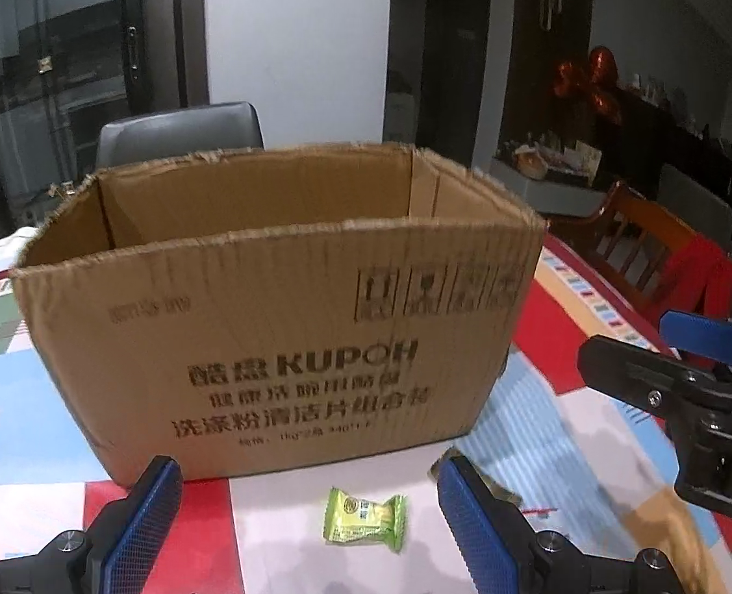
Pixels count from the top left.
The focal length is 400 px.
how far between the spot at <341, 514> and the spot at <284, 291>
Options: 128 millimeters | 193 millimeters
128 millimeters

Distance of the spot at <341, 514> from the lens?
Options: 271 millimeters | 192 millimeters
192 millimeters

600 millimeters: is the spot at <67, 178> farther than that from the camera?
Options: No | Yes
Yes

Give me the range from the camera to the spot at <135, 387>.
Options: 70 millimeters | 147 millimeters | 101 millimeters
147 millimeters

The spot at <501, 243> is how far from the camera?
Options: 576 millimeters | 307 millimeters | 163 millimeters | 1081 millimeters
163 millimeters

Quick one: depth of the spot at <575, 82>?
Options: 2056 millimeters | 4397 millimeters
2056 millimeters

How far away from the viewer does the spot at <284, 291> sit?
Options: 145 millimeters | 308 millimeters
145 millimeters

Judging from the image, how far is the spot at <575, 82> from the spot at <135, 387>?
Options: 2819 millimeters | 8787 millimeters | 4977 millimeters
2819 millimeters

